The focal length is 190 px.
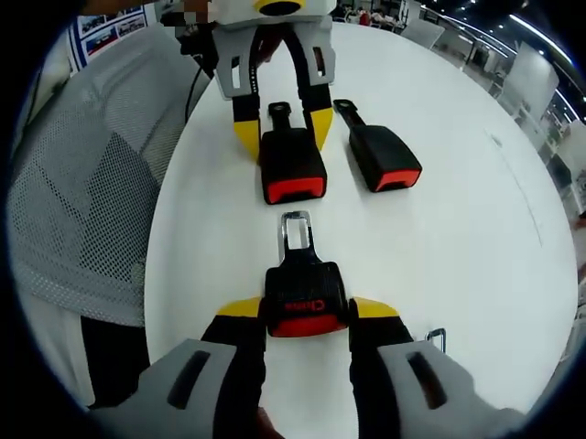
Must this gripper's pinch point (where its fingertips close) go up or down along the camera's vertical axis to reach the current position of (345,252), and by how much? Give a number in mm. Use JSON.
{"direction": "up", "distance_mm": 36}

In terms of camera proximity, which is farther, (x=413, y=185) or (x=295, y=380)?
(x=413, y=185)

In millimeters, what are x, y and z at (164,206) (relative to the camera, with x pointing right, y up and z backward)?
(-136, 14, -163)

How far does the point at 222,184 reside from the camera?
0.576 ft

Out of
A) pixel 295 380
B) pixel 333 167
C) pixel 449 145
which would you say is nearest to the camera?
pixel 295 380

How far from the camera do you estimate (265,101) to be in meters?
0.247

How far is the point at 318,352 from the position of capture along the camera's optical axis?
0.364ft

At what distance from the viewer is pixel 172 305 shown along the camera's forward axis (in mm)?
121

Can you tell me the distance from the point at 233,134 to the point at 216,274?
0.165 metres

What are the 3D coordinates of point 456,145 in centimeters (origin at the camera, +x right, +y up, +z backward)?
(25.8, 12.1, -22.3)

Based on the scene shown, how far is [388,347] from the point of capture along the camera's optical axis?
0.190ft

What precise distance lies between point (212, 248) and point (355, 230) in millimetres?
118

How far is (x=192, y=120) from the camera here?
0.765ft

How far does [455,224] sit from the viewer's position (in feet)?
0.525

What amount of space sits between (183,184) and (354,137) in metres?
0.181

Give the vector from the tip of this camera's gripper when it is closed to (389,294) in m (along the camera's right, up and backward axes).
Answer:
(0.066, 0.005, -0.005)

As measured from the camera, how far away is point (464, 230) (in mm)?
156

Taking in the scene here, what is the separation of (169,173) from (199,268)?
125 millimetres

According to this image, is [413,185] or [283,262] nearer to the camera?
[283,262]

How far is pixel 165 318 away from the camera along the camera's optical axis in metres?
0.115

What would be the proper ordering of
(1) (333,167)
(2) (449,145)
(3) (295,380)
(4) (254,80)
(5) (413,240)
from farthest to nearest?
(2) (449,145)
(1) (333,167)
(5) (413,240)
(4) (254,80)
(3) (295,380)

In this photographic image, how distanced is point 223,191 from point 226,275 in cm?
7.9

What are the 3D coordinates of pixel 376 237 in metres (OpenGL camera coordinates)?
(0.065, -0.015, -0.153)

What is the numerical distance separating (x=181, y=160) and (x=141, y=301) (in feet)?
0.529

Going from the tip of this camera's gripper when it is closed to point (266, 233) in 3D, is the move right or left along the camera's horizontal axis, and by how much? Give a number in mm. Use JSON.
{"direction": "left", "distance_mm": 29}

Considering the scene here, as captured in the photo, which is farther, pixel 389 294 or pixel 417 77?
pixel 417 77

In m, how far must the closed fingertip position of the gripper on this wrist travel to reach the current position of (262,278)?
0.037
